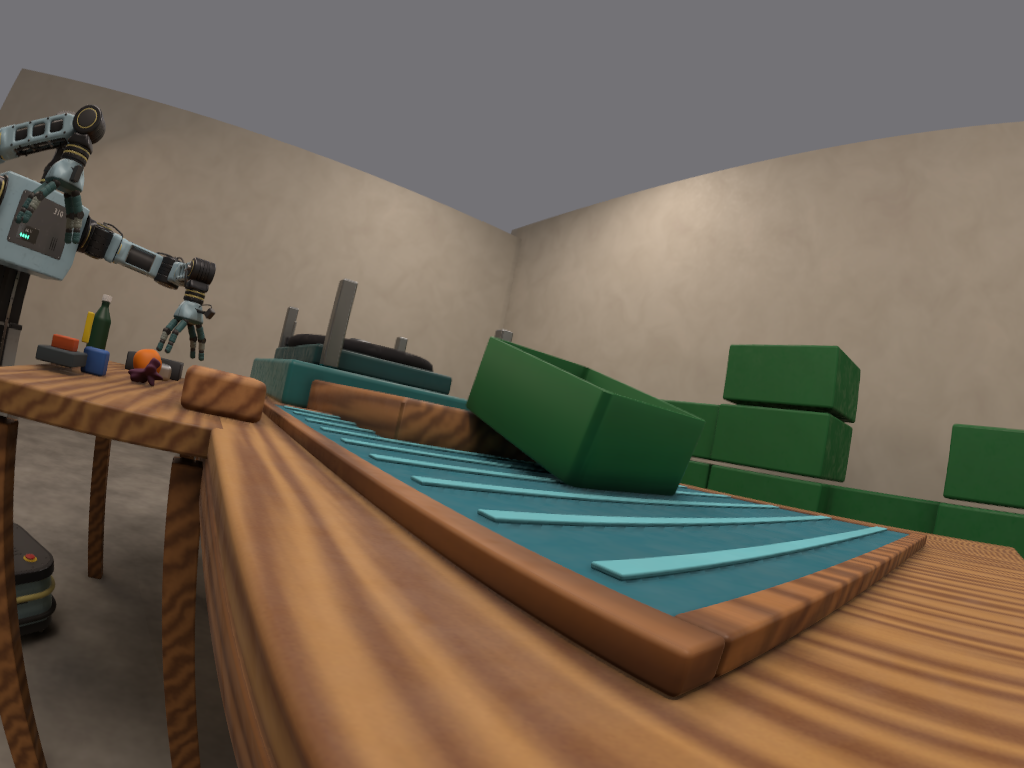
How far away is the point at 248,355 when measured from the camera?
4.62m

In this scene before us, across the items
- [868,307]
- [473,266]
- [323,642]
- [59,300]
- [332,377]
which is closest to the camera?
[323,642]

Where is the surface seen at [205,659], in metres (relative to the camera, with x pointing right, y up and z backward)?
(-0.972, -0.873, -1.205)

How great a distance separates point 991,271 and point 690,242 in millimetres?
2664

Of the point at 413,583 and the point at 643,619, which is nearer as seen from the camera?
the point at 643,619

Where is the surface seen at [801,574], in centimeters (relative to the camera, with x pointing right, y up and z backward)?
(24.3, -16.0, -34.9)

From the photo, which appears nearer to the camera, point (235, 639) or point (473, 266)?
point (235, 639)

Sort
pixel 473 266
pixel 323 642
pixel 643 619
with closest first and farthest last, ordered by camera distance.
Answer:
1. pixel 323 642
2. pixel 643 619
3. pixel 473 266

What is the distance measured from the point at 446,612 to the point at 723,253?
4.33 metres

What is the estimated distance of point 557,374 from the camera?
829 mm

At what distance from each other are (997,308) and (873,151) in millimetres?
1572

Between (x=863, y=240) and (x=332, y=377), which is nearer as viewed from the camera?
(x=332, y=377)

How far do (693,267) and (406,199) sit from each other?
3373mm

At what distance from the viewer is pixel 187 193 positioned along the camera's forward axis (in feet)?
13.39

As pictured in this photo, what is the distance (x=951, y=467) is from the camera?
1411mm

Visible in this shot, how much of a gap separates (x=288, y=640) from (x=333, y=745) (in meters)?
0.06

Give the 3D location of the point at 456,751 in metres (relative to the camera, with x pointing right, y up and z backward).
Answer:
(-0.017, -0.110, -0.120)

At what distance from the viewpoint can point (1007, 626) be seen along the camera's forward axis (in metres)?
0.24

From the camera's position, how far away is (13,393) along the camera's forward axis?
1.505 ft

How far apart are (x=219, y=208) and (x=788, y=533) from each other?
17.742ft

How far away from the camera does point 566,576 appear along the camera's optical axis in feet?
0.85

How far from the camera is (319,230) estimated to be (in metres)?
4.97

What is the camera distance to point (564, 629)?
0.23 m
